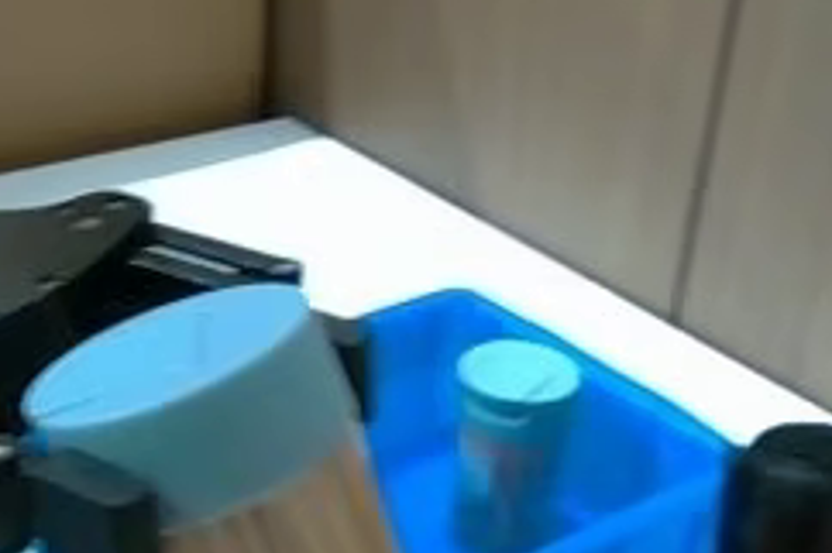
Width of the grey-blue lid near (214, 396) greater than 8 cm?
No.
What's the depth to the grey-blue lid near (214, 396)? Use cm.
~19.8 cm.
